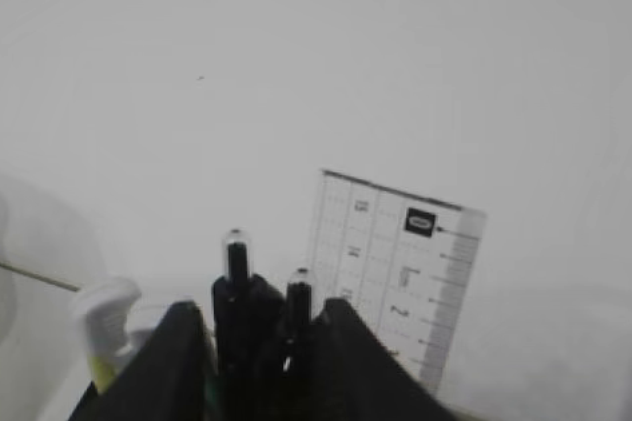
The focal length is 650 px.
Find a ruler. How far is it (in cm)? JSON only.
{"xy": [393, 250], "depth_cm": 11.7}
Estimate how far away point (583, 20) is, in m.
0.442
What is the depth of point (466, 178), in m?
0.338
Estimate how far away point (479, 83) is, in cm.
39.6
